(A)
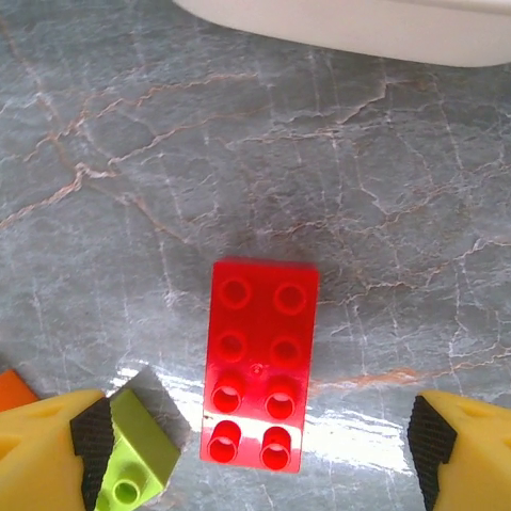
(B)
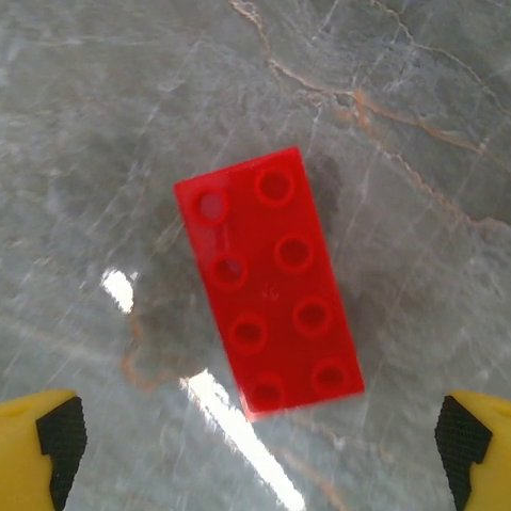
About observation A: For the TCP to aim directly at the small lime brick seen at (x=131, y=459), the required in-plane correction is 4cm to the left and 4cm down.
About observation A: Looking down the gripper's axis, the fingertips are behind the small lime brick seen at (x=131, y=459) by 2cm.
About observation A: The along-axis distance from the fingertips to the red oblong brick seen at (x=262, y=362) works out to 3cm.
